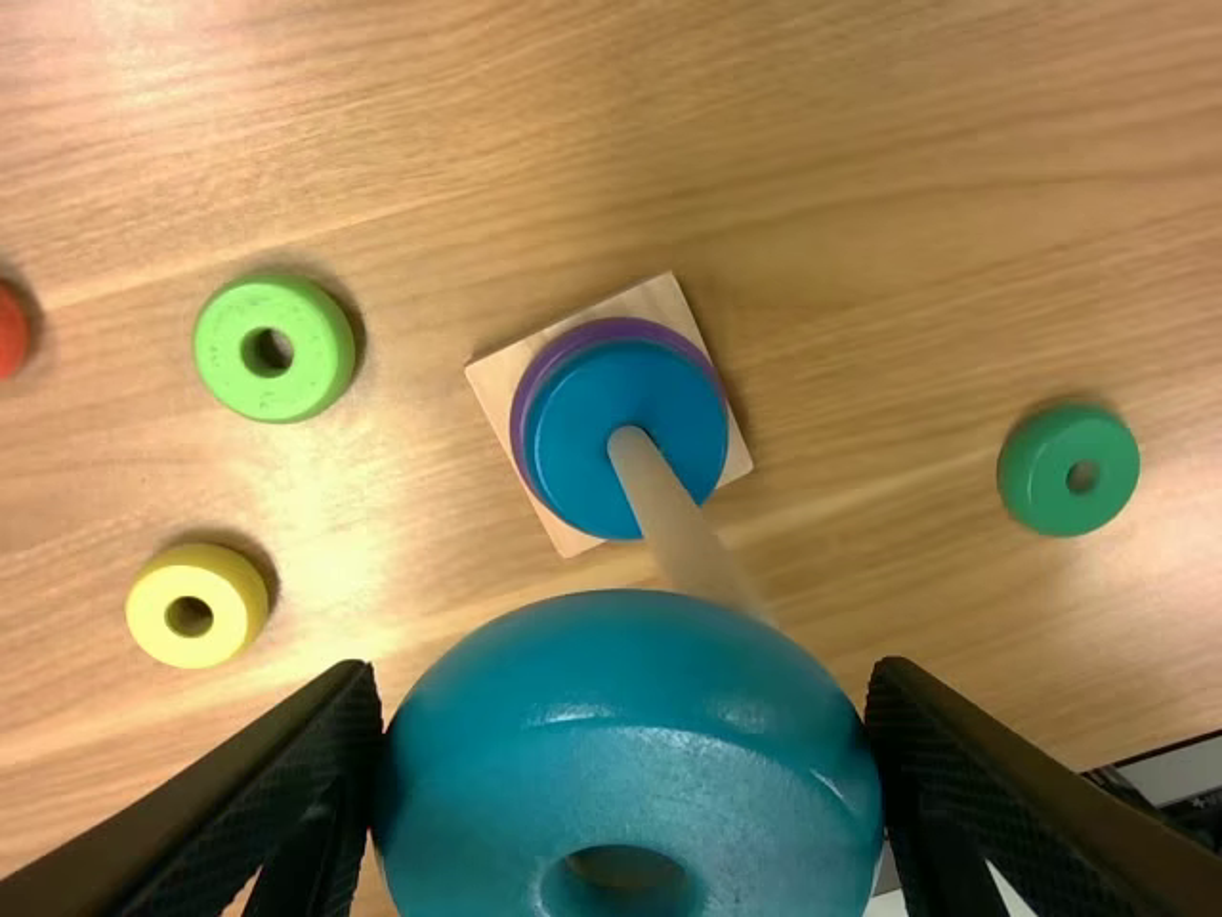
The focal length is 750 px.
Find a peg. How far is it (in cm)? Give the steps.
Pixel: (665, 511)
Opposite edges: (653, 555), (708, 520)
Apparent size = sqrt((708 - 653)^2 + (555 - 520)^2) = 65 px
Physical size: about 1.3 cm
Distance from the camera = focal length * physical size / apparent size = 750 * 1.3 / 65 = 15.0 cm
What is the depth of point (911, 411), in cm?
31.6
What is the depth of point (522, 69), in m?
0.261
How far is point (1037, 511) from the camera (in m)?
0.314
